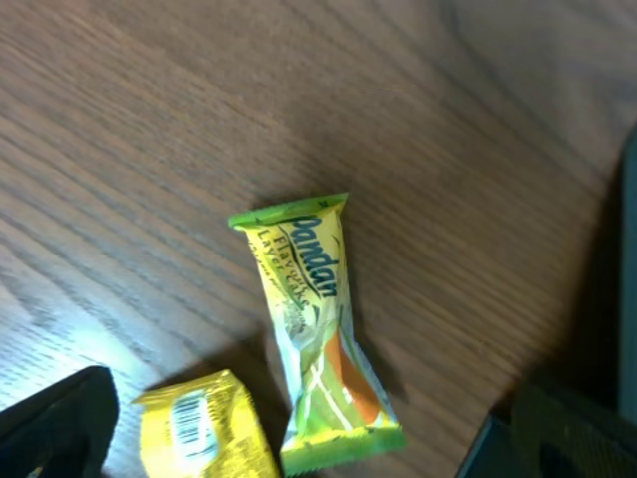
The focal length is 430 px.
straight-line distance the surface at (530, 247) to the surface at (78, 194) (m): 0.231
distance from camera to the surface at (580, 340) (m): 0.237
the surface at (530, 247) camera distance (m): 0.234
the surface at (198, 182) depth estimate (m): 0.208
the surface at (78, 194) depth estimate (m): 0.200
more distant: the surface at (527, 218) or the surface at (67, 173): surface at (527, 218)
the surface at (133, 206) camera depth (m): 0.204
